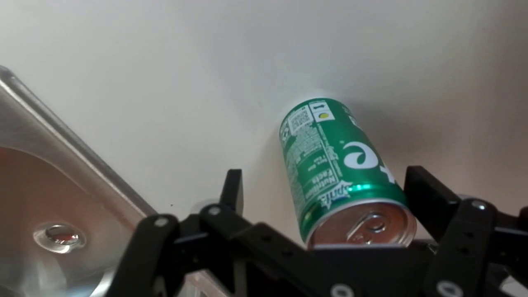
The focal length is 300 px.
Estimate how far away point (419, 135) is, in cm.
22.3
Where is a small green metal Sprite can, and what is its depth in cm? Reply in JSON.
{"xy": [352, 211], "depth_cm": 13.5}
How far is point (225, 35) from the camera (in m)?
0.172
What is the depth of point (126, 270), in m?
0.086
